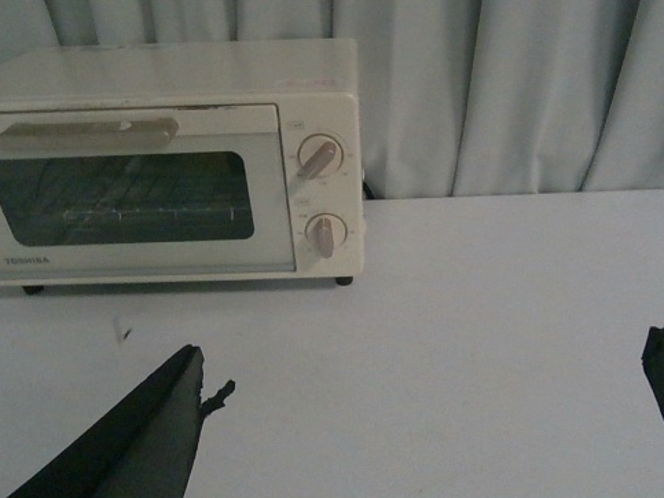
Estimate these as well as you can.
Of pixel (481, 174) and pixel (19, 24), the more remote from the camera is pixel (481, 174).
Looking through the camera, pixel (501, 456) is about 0.38 m away.
The z-distance from the camera to pixel (77, 471) is 0.07 m.
A string stretched from pixel (481, 174) to pixel (19, 24) would measure 0.50 m.
